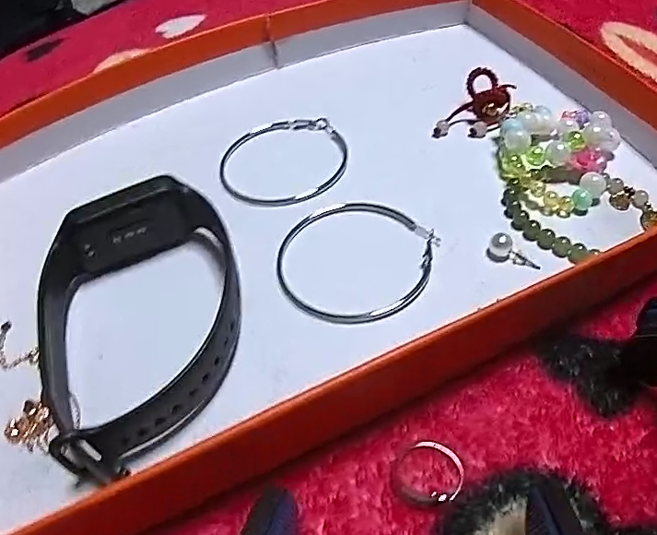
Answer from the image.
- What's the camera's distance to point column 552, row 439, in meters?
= 0.137
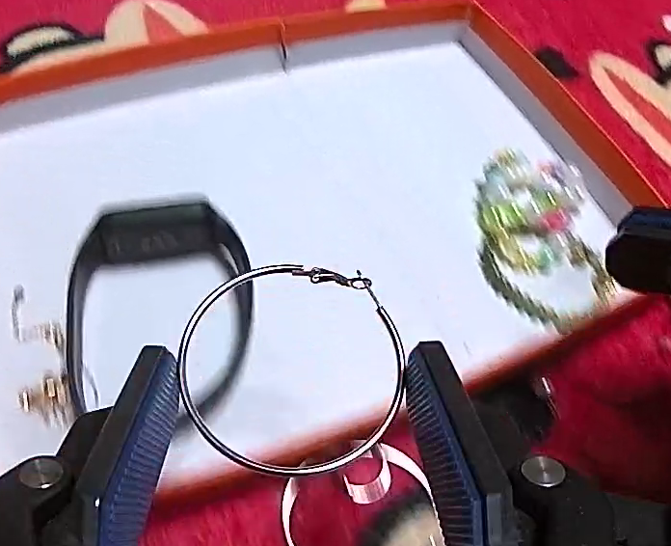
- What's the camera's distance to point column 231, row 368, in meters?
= 0.196
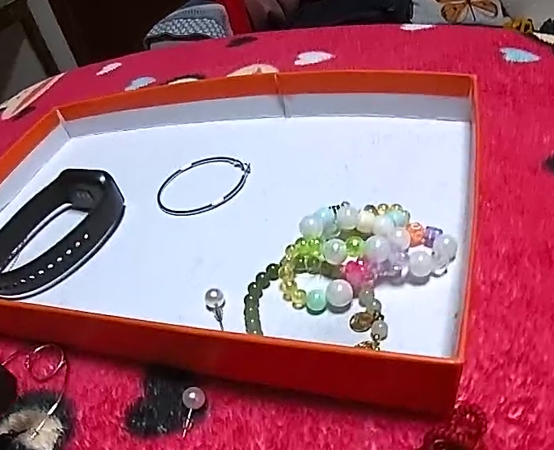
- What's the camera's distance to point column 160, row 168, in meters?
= 0.295
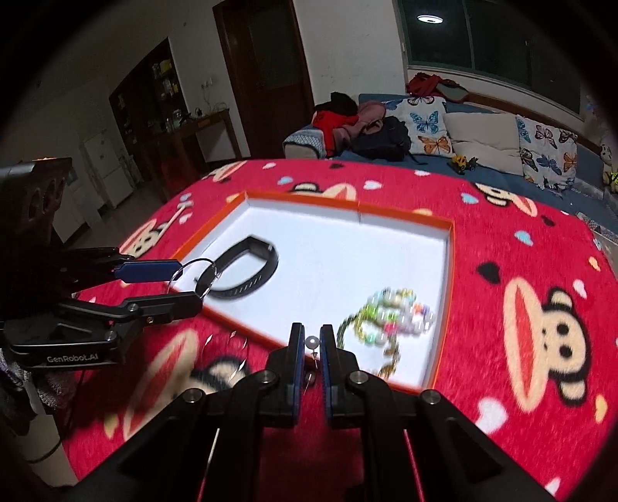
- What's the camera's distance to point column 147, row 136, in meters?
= 3.061
